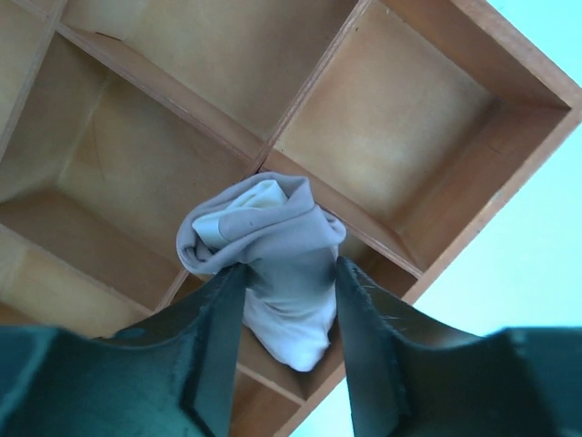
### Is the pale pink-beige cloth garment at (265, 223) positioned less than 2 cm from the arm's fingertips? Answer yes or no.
No.

